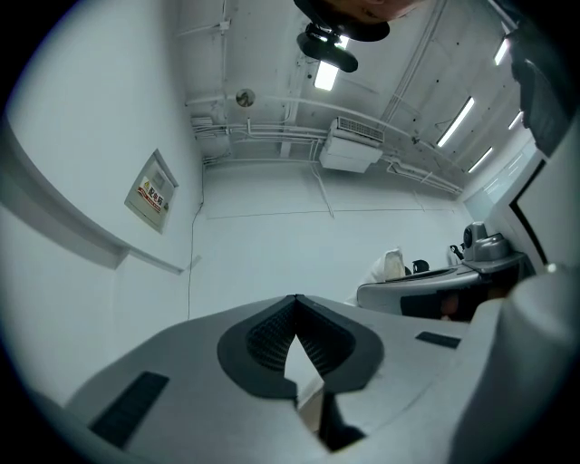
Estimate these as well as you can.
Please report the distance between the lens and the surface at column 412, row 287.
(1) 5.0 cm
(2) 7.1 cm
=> 2
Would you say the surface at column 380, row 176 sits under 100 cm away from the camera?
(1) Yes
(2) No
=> 2
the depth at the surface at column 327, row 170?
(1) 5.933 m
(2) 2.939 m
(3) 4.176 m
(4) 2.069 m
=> 4
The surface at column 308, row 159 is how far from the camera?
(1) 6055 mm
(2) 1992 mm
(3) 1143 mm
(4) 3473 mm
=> 2
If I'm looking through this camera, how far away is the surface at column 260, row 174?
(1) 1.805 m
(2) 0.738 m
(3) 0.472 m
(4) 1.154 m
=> 1
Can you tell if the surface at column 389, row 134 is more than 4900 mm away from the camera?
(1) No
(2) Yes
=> 1
